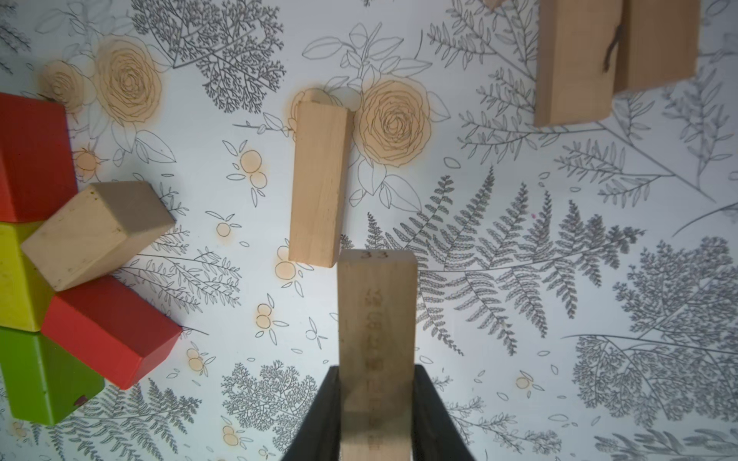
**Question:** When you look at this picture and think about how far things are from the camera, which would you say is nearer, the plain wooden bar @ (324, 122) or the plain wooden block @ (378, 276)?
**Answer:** the plain wooden block

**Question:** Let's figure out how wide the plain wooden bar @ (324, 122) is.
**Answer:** 3 cm

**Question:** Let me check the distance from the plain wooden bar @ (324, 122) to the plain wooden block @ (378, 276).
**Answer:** 8 cm

